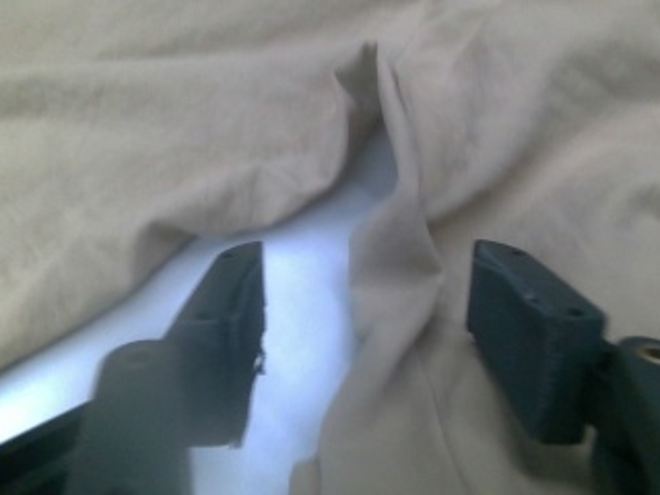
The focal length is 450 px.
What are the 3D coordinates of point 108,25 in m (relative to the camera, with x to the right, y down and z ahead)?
(-0.099, -0.099, 0.197)

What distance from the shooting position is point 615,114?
0.151 m

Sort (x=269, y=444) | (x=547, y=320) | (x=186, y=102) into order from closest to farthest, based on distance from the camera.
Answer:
(x=547, y=320)
(x=269, y=444)
(x=186, y=102)

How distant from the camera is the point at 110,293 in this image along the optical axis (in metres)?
0.114

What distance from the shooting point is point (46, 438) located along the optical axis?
6.0cm

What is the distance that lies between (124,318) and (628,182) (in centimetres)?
14.3

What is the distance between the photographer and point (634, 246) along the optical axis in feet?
0.380

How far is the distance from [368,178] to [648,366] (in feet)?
0.358

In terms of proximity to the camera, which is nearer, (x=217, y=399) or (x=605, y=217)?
(x=217, y=399)

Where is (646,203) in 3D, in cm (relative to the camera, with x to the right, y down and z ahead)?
(8.6, -1.2, 12.2)

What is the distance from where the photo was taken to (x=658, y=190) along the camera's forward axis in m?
0.122

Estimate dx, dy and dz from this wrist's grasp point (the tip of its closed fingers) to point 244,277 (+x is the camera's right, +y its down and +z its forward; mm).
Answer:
(-25, -3, -26)

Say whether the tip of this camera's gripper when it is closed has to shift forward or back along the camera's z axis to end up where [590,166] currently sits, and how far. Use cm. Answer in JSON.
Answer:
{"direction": "forward", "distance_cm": 2.2}

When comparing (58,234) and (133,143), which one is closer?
(58,234)

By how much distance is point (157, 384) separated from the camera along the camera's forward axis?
2.46 inches

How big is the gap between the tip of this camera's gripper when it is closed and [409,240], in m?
0.017

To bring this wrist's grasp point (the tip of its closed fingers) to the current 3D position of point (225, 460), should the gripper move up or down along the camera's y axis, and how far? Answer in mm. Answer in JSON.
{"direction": "down", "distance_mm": 48}

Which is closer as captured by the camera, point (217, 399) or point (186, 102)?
point (217, 399)

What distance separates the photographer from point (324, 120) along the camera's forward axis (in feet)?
0.545

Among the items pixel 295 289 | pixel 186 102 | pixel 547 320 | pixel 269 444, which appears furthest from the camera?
pixel 186 102

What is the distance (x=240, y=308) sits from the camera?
3.06 inches

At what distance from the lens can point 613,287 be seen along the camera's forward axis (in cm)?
11.0

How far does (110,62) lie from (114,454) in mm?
174

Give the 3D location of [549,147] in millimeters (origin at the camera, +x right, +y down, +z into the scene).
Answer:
(69, -32, 142)

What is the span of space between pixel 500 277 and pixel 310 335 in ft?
0.218

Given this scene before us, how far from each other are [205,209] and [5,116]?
0.102m
